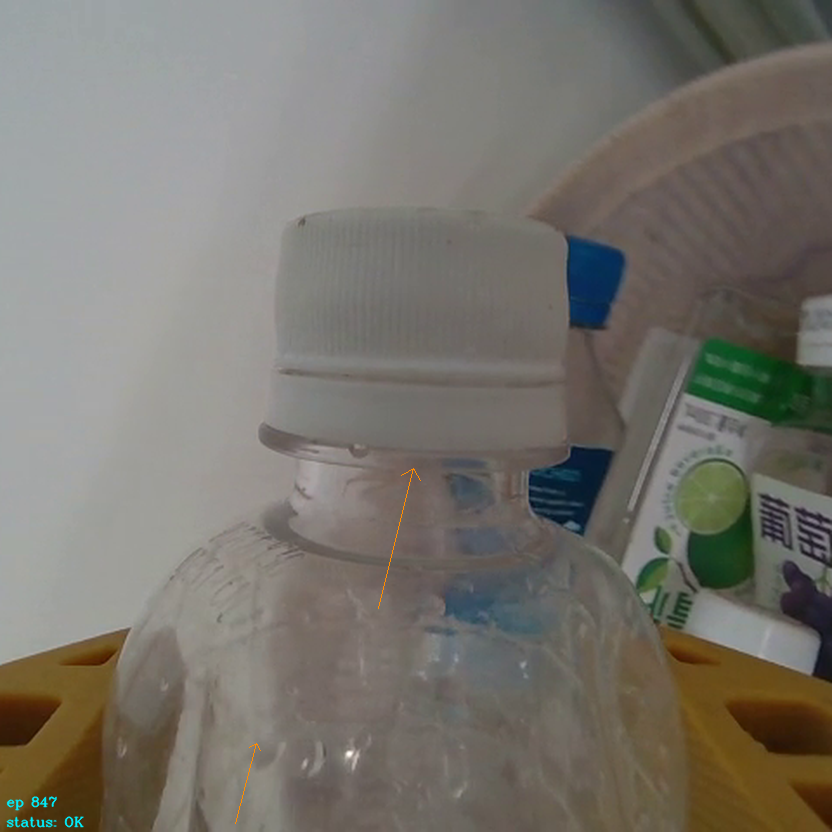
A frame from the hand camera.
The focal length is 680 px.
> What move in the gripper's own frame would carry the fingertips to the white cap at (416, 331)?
right: 0.2 centimeters, up: 5.1 centimeters and back: 0.9 centimeters
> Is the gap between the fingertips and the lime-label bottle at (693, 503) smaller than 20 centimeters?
yes
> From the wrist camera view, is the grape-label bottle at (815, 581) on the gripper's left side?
no
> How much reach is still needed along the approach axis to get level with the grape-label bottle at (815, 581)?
6.5 centimeters
